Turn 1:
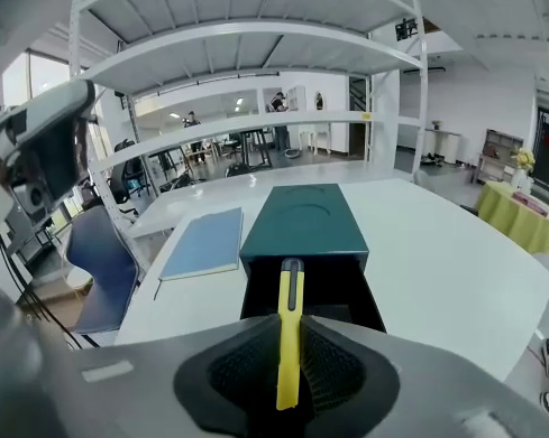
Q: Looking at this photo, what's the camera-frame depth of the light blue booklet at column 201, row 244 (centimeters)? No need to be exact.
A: Approximately 34 centimetres.
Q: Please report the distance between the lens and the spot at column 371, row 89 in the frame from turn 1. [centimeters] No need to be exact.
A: It's about 121 centimetres away.
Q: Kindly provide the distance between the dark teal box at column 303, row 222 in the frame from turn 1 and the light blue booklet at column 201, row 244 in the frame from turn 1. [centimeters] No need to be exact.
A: I get 22 centimetres.
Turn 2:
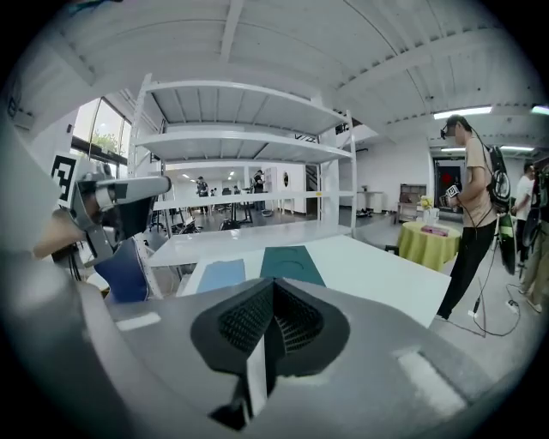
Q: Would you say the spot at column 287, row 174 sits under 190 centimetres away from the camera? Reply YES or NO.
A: NO
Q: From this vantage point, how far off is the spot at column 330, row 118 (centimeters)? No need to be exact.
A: That's 115 centimetres.
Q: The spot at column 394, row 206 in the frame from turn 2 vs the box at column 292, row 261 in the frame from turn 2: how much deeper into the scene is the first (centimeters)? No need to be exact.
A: by 295 centimetres
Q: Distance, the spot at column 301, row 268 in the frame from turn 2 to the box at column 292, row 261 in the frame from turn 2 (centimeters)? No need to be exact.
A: Looks like 4 centimetres.
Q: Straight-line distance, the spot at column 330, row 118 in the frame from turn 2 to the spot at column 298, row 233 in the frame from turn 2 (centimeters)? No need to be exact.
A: That's roughly 130 centimetres.
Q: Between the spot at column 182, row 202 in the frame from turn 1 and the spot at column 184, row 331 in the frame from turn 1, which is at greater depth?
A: The spot at column 182, row 202 in the frame from turn 1, I'd say.
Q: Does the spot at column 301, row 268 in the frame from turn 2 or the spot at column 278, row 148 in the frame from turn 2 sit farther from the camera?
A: Looks like the spot at column 278, row 148 in the frame from turn 2.
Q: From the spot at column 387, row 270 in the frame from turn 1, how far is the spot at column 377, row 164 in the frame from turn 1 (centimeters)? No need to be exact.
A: It comes to 161 centimetres.
